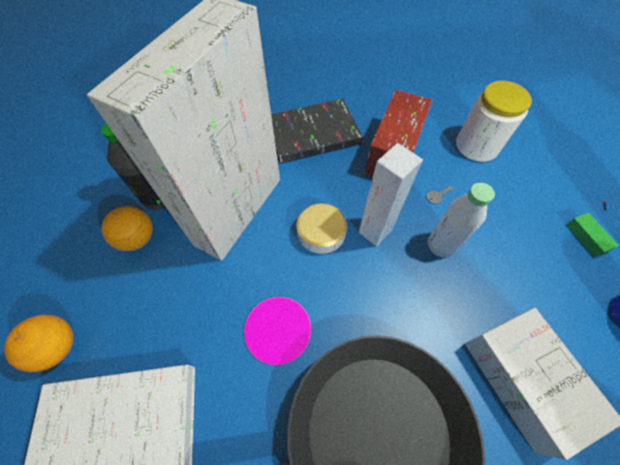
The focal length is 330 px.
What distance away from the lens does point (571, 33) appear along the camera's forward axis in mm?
875

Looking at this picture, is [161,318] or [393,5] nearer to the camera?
[161,318]

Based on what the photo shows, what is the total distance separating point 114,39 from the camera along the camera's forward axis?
87.4cm

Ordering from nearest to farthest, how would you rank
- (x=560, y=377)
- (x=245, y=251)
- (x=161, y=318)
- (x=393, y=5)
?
(x=560, y=377) < (x=161, y=318) < (x=245, y=251) < (x=393, y=5)

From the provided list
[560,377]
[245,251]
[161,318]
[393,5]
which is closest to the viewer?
[560,377]

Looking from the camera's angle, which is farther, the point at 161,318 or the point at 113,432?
the point at 161,318

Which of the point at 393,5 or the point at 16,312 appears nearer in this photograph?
the point at 16,312

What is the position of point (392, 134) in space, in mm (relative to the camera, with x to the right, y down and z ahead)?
(148, -175, 595)

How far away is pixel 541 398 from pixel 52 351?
0.640m

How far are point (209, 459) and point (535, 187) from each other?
2.336 ft

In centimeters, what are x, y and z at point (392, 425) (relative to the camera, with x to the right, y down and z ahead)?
(11.2, 26.1, 45.1)

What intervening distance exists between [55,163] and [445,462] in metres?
0.853

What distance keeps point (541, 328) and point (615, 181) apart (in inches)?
16.10

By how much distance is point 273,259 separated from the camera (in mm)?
573

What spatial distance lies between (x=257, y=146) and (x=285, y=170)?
0.504 ft

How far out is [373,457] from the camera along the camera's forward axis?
43.4cm

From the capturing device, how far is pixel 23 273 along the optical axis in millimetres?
563

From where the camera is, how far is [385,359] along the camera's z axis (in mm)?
489

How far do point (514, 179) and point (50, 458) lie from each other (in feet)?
2.783

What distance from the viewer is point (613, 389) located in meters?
0.474

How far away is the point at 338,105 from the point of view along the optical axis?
722mm

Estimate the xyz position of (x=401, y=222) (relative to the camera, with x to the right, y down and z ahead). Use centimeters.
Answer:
(16.6, -1.8, 60.7)

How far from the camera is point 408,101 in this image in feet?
2.085
